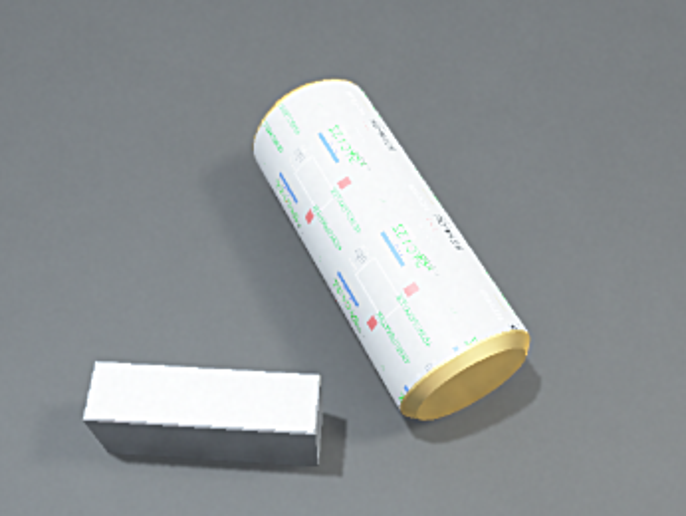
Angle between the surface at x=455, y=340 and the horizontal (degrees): 11
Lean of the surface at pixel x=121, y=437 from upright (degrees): 0
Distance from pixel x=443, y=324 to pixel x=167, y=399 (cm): 10
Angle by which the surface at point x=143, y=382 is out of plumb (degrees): 90
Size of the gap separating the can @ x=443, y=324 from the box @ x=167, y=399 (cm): 2
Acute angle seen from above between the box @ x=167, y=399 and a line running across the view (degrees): 4
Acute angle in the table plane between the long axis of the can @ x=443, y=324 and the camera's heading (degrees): 27
